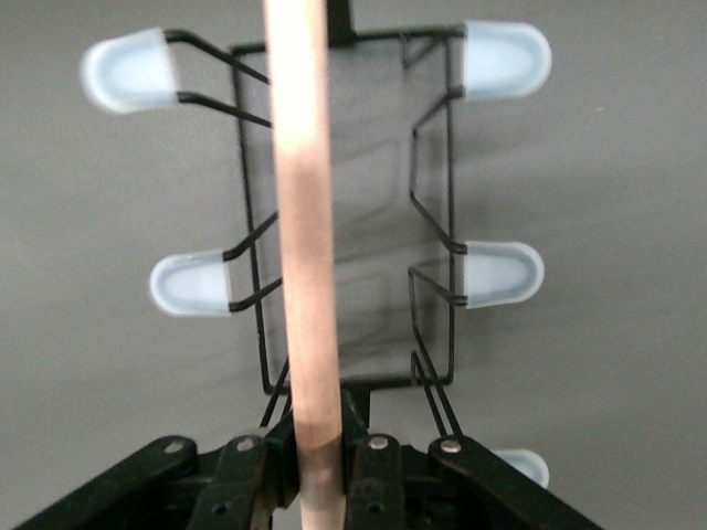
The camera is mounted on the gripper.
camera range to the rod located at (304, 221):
0.105 meters.
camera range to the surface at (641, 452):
0.321 meters.
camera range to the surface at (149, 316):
0.301 meters.
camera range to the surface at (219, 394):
0.316 meters.
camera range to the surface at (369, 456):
0.107 meters.
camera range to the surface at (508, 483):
0.100 meters.
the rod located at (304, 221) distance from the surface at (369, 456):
0.061 meters.
